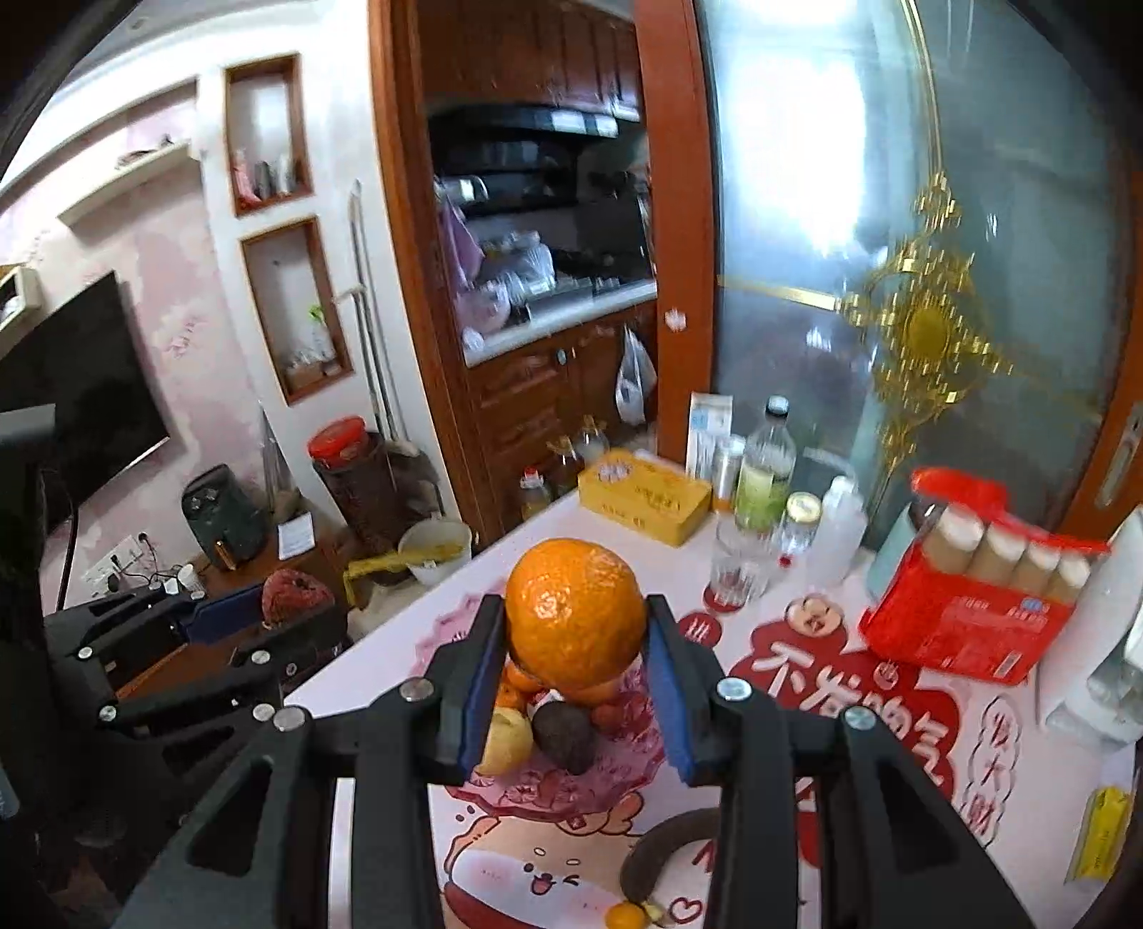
Does the bottle at pixel (771,453) fall short of being as close to the camera as the big orange at pixel (573,601)?
1: yes 2: no
1
A shout from the camera bounces off each object. Which of the bottle at pixel (771,453) or the big orange at pixel (573,601) sends its echo back slower?
1: the big orange 2: the bottle
2
Turning the photo upside down by flipping it top to bottom, on which side would the bottle at pixel (771,453) appear, right or left?
1: left 2: right
2
Filling the blank in 'the bottle at pixel (771,453) is to the ___ of the big orange at pixel (573,601)', which word makes it true, left or right?
1: right 2: left
1
With scissors working up from the picture's bottom, which of the big orange at pixel (573,601) or the bottle at pixel (771,453) do they reach first?
1: the bottle 2: the big orange
2
